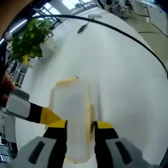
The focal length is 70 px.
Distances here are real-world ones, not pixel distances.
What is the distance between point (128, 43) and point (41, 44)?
455 millimetres

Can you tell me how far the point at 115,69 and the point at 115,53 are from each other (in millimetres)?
67

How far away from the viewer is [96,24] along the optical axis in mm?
363

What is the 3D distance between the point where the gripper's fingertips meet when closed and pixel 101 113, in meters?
0.069

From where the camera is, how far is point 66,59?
1.083 ft

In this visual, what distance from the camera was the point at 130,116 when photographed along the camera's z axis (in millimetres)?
129

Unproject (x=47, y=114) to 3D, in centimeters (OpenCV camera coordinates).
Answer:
(-5.4, 4.4, 9.1)

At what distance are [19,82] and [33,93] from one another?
2555mm

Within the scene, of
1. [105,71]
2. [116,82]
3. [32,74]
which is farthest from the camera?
[32,74]

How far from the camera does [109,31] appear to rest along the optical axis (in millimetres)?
272

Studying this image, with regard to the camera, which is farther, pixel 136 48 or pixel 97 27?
pixel 97 27

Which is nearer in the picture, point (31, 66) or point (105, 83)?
point (105, 83)

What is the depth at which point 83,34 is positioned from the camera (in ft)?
1.226

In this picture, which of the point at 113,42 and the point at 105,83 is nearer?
the point at 105,83

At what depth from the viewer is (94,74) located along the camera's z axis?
0.221 m

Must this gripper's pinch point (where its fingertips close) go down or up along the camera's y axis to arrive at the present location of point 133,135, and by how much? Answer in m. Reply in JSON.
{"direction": "down", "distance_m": 0.058}

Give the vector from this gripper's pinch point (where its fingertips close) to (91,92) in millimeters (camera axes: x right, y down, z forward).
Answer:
(28, -31, 80)

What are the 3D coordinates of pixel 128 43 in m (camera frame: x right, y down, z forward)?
(0.161, -0.146, 0.200)

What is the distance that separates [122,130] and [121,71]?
148 millimetres

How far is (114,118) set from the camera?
0.146 m

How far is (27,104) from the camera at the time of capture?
0.214ft

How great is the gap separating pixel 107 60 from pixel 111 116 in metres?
0.164

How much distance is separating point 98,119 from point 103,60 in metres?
0.176

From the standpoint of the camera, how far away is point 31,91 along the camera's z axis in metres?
0.427

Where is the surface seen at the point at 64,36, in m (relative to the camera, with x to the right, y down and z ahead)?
(-0.160, -0.409, 0.519)

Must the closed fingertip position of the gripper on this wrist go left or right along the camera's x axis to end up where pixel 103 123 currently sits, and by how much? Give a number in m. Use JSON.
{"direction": "right", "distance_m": 0.037}

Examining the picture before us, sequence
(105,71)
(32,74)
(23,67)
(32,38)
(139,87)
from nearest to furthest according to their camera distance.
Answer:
1. (139,87)
2. (105,71)
3. (32,38)
4. (32,74)
5. (23,67)
